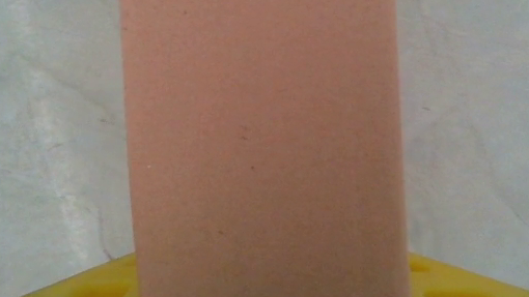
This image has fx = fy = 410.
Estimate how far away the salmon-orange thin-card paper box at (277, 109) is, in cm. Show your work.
Real span ~ 3.9 cm
Endpoints: (127, 118), (398, 103)
Apparent span = sqrt((398 - 127)**2 + (118 - 103)**2) = 271 px
Depth = focal length * real span / apparent span = 410 * 3.9 / 271 = 5.9 cm
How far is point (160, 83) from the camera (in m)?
0.059
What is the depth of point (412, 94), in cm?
17.0
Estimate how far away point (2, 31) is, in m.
0.169
